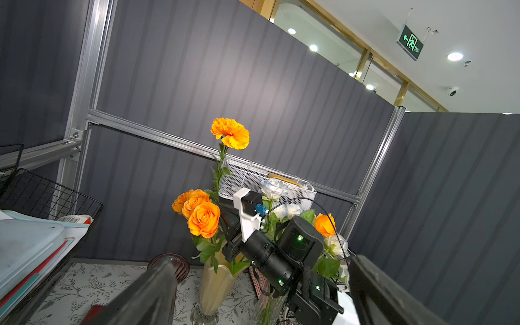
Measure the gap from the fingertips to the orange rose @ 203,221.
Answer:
30.4 cm
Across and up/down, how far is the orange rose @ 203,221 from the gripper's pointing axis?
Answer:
left: 11.4 cm; down: 18.0 cm
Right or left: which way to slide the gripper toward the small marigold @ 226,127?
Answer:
left
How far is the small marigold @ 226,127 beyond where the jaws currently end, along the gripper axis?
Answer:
30.3 cm
